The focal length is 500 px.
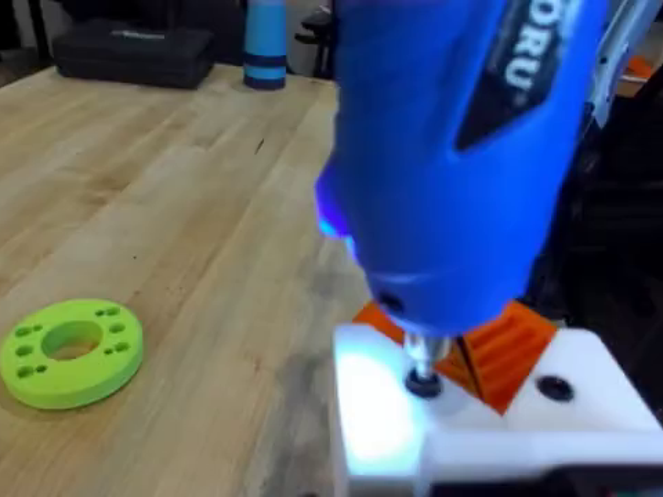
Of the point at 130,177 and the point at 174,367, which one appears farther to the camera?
the point at 130,177

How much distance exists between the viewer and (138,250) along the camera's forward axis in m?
0.453

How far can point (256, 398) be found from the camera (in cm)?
33.4

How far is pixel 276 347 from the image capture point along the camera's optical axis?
0.374 m

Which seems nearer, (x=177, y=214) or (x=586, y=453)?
(x=586, y=453)

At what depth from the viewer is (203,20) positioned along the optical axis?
1624 mm

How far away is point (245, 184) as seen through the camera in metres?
0.579

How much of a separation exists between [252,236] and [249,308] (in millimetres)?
105

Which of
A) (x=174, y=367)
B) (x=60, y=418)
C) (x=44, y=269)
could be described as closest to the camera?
(x=60, y=418)

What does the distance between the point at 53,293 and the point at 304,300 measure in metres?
0.202

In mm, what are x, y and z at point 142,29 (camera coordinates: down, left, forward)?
(-382, 329, 871)

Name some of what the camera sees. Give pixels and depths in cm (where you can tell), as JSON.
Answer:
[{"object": "screwdriver", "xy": [457, 152], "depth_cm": 7.8}, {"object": "flat green disc", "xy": [71, 354], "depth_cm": 34.1}, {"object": "small dark screw", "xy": [426, 384]}, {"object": "white holder", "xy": [582, 406]}]

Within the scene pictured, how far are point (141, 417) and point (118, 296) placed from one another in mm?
124

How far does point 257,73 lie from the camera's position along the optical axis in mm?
851

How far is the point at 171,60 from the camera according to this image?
79.0cm

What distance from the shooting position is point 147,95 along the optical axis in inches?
30.93

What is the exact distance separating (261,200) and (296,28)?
1662 millimetres

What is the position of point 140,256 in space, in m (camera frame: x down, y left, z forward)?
(0.007, 0.172, 0.447)
